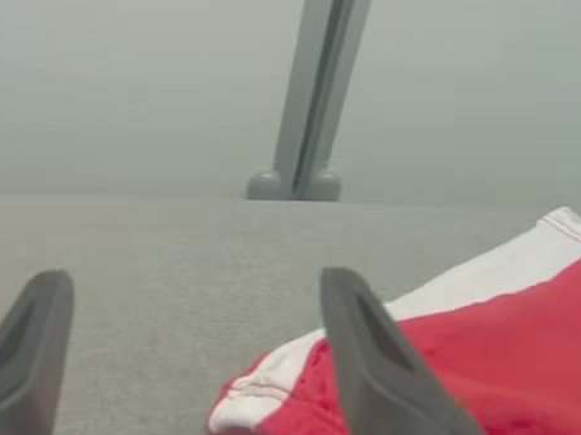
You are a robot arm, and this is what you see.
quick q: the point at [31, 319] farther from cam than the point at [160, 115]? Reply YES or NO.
NO
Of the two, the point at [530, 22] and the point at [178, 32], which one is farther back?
The point at [530, 22], I'd say.
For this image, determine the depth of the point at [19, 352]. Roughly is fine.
It's about 79 millimetres away.
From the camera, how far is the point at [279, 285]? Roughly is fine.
That's 320 millimetres.
